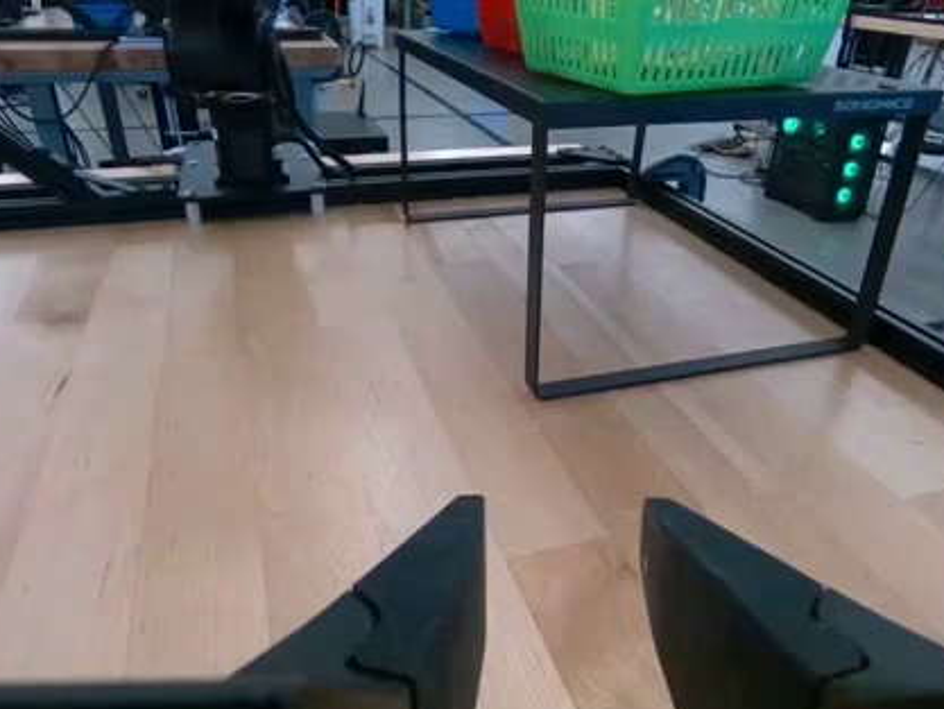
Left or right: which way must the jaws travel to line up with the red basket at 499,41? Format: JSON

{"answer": "left"}

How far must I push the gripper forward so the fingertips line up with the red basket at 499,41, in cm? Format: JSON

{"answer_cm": 42.6}

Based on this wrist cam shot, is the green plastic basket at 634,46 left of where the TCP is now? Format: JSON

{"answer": false}

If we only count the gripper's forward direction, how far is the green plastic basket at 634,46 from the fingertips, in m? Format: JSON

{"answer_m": 0.259}

